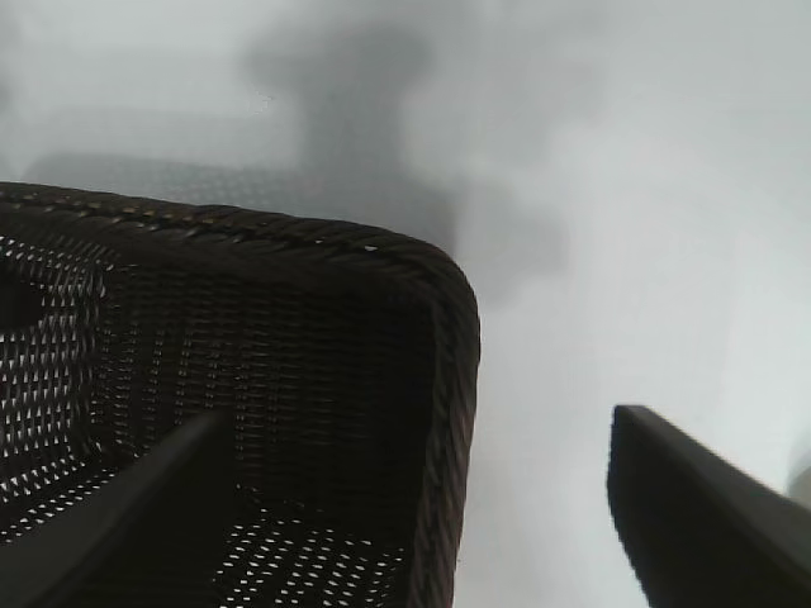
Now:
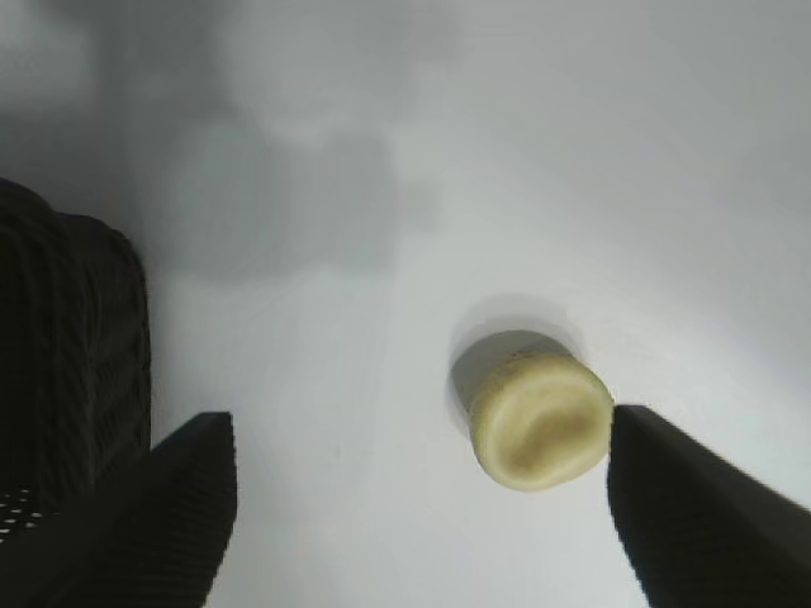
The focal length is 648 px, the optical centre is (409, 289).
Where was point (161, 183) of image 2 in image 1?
[484, 256]
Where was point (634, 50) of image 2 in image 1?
out of view
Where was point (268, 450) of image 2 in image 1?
[564, 532]
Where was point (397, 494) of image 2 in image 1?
out of view
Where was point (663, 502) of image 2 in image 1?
on the gripper
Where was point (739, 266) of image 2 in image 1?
out of view
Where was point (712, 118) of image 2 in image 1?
out of view
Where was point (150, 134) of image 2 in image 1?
[478, 212]
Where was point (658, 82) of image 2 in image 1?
out of view
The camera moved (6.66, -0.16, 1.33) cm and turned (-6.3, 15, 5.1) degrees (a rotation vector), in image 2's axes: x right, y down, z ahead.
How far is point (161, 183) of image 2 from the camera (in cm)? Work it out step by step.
Same point in image 1: (484, 256)
Lens distortion: small
Without the rotation = (484, 256) rotated by (6.3, -15, -5.1) degrees = (307, 184)
Shift in x = 307 − 161 = 146 px
Pixels from centre = 307 − 409 = -102 px
Depth = (focal length × move right − pixels from centre × move ahead) ÷ shift = (648 × 6.66 − (-102) × 1.33) ÷ 146 = (4315.68 − (-135.66)) ÷ 146 = 4451.34 ÷ 146 = 30.5 cm
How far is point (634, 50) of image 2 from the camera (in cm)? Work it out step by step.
Same point in image 1: out of view, so can't triangulate
Depth ≈ 29.6 cm
